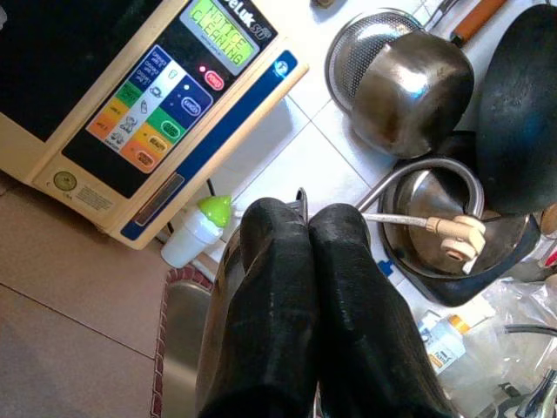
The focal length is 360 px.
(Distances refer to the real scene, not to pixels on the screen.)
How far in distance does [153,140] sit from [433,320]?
596mm

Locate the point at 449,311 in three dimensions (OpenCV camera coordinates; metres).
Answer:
(0.373, 0.218, 0.762)

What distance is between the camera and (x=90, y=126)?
0.32 m

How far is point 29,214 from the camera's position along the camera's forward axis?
0.33 meters

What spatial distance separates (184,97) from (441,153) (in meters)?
0.44

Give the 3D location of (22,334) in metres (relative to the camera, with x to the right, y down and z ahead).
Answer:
(-0.174, 0.083, 0.236)

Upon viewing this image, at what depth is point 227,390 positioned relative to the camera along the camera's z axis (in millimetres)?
58

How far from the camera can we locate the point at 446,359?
2.383ft

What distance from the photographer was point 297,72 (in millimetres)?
346

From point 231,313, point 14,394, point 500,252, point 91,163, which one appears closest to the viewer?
point 231,313

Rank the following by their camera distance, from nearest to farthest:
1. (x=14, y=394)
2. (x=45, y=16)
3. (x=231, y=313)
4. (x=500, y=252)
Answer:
(x=231, y=313) → (x=14, y=394) → (x=45, y=16) → (x=500, y=252)

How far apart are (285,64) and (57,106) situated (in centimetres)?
21.0

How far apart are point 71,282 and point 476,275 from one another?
681 millimetres

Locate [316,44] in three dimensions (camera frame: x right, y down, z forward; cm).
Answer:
(5.4, -24.4, 50.8)

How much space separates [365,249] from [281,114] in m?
0.48

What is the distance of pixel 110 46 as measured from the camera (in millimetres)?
296

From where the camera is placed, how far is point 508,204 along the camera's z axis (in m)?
0.52

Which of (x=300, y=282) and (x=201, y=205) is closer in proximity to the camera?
(x=300, y=282)

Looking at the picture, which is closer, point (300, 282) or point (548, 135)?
point (300, 282)

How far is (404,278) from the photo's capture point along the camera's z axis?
2.371 feet

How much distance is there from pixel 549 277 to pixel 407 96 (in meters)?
0.60

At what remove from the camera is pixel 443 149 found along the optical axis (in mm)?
578

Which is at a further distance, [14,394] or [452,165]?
[452,165]
